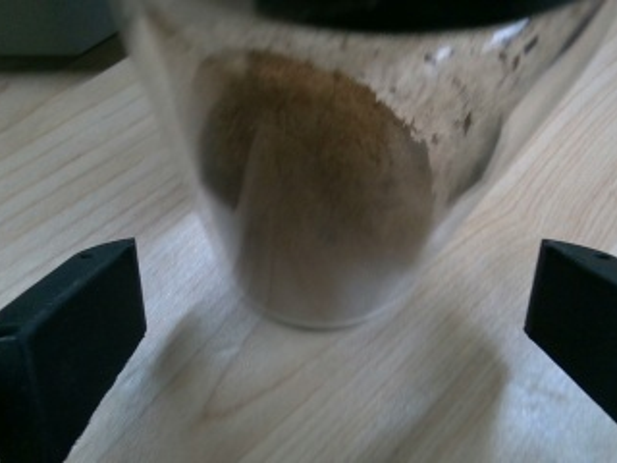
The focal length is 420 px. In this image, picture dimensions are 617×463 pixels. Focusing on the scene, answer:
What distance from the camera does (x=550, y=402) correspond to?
0.287ft

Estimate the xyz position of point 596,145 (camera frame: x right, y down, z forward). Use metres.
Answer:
(0.080, -0.024, 0.119)

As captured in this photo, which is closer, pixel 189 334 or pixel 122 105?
pixel 189 334

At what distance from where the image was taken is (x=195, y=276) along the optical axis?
96mm

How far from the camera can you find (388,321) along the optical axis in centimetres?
9.4

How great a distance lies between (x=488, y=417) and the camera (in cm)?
8.5

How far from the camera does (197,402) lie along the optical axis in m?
0.084

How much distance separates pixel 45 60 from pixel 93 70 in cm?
1.6

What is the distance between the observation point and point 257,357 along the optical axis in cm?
8.9

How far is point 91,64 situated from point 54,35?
0.016 meters

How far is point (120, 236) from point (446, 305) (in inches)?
3.09

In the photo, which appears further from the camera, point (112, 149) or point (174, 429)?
point (112, 149)

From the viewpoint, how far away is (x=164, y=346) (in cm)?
8.9

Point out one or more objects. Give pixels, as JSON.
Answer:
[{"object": "jar", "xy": [317, 182]}]

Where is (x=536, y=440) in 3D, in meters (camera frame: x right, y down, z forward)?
(0.045, 0.041, 0.084)

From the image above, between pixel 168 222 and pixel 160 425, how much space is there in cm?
4.6

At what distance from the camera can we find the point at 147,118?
11.6 centimetres
